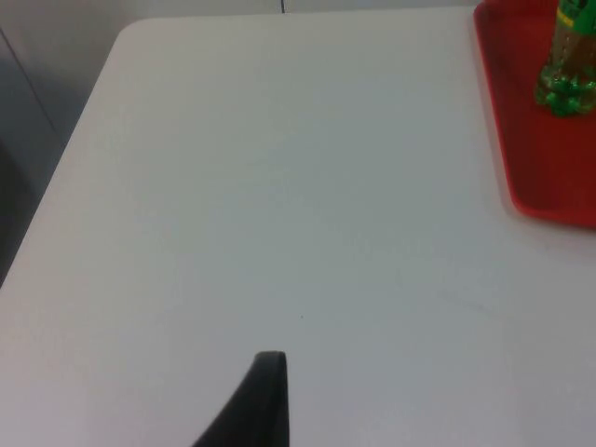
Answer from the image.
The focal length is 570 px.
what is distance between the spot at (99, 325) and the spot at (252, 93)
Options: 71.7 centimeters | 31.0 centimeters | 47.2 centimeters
31.0 centimeters
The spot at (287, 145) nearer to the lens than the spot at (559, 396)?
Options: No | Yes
No
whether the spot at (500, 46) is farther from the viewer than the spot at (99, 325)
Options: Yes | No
Yes
